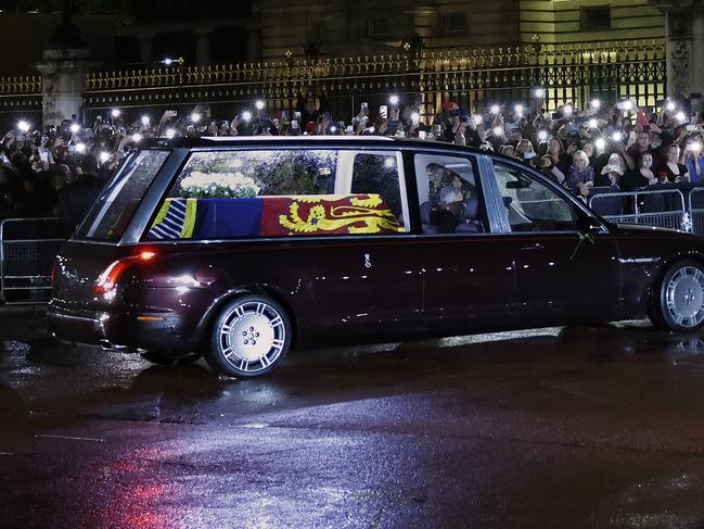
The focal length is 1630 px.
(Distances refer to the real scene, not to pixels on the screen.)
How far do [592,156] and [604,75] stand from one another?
882 cm

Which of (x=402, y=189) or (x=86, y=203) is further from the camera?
(x=86, y=203)

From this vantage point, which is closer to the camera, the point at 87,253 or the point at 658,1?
the point at 87,253

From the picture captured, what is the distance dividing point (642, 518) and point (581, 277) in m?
5.46

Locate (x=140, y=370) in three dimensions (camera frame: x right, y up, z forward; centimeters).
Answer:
(-160, -80, 1232)

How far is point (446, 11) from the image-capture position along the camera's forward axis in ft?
177

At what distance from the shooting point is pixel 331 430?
9.59m

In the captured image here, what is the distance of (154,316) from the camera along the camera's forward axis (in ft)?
37.5

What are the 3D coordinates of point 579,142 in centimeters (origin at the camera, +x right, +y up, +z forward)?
(297, 159, 2130)

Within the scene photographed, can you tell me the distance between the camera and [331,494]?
7.98 metres

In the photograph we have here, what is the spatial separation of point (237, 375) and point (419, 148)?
2.26 metres

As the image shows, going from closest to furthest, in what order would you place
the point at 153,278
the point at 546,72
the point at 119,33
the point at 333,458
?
1. the point at 333,458
2. the point at 153,278
3. the point at 546,72
4. the point at 119,33

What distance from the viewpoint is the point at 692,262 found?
13398 mm

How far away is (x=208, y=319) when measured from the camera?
1156 cm

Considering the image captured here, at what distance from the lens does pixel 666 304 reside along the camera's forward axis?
1329cm

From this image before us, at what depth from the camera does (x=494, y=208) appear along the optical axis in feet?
41.1

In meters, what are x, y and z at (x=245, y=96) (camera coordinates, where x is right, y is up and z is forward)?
(-2.12, 3.35, 32.53)

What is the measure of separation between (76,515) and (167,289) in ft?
12.6

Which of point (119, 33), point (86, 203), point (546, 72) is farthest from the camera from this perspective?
point (119, 33)

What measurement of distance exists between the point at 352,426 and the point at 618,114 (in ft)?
45.9

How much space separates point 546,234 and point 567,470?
446 cm

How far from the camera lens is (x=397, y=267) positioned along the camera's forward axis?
1205 cm

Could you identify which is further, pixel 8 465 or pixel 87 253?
pixel 87 253
